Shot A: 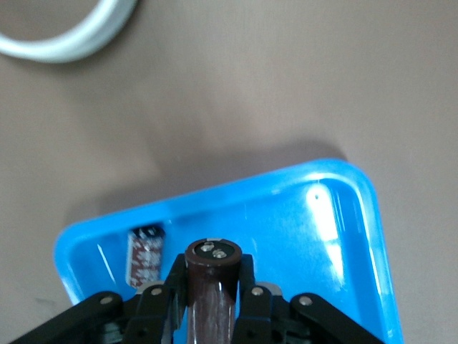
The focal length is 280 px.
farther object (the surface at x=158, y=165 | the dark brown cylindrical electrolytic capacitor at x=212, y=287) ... The surface at x=158, y=165.
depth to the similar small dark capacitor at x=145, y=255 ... 8.8 inches.
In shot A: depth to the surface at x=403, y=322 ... 10.0 inches.
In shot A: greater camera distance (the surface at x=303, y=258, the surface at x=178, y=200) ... The surface at x=303, y=258.
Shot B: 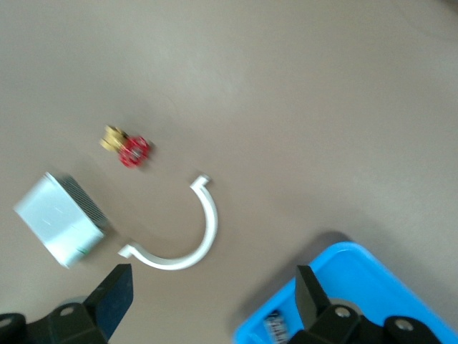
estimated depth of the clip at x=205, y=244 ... 17.3 inches.
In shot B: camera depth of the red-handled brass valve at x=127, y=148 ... 16.4 inches.
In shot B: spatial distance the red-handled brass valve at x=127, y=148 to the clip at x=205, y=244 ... 7.4 inches.
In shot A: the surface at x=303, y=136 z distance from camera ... 8.7 inches.
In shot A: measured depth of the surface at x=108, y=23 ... 7.7 inches.
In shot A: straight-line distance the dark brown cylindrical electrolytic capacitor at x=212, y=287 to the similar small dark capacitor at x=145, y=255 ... 4.0 inches.
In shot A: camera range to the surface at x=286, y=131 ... 8.7 inches.
